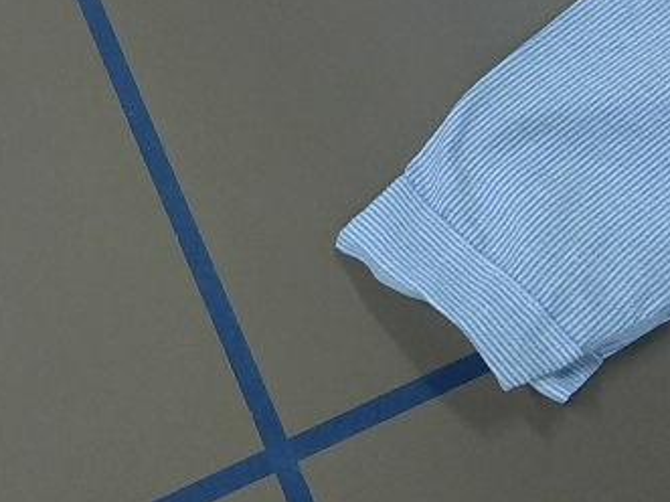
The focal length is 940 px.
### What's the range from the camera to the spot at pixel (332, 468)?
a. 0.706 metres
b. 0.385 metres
b

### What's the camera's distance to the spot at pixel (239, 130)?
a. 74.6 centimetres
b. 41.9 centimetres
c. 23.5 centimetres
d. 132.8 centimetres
b

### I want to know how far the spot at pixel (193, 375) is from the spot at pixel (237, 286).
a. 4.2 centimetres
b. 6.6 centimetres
a

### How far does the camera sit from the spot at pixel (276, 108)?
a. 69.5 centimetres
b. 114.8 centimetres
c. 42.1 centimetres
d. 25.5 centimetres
c

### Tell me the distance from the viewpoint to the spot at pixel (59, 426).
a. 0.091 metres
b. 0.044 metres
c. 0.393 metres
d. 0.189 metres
c

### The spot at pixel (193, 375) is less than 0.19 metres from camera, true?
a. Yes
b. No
b

